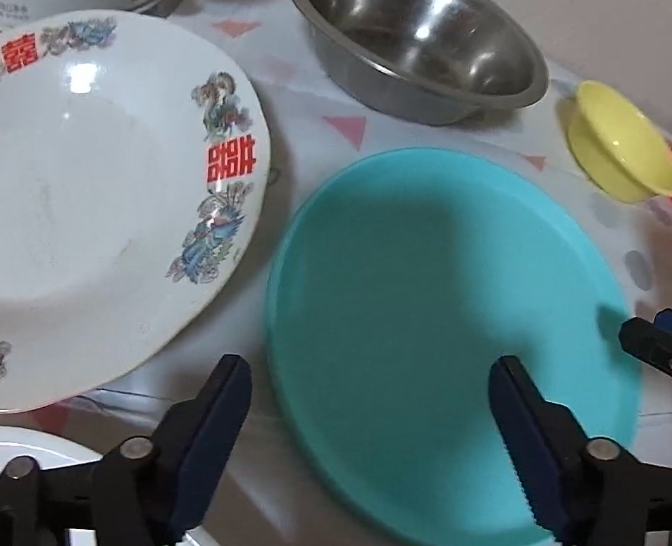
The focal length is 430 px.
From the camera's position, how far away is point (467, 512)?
0.155 m

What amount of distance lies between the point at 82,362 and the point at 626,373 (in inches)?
10.01

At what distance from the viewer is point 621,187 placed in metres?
0.254

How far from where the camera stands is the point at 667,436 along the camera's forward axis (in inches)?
7.83

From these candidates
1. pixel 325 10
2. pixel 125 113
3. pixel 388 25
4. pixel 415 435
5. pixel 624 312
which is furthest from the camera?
pixel 388 25

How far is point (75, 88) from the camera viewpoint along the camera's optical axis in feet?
0.590

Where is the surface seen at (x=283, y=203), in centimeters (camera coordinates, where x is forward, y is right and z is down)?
(19.7, -2.4, -3.2)

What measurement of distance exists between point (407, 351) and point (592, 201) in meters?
0.193

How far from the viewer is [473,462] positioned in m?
0.165

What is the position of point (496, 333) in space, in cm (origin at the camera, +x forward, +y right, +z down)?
(19.6, 7.6, 3.0)

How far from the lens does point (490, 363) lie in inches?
7.43

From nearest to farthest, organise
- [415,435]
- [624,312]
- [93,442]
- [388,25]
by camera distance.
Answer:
[93,442]
[415,435]
[624,312]
[388,25]

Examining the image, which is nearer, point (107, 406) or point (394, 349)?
point (107, 406)

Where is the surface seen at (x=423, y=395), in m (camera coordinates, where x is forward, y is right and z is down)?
(0.174, 0.036, 0.052)

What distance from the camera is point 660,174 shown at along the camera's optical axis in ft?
0.907

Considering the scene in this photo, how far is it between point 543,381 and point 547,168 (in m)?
0.153

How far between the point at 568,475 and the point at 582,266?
19.5cm

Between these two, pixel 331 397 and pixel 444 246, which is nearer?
pixel 331 397

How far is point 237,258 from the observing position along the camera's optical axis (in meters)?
0.142

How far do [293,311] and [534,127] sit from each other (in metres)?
0.233

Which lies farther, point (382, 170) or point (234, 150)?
point (382, 170)

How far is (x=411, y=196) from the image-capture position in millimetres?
214

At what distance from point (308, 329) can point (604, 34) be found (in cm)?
42.2
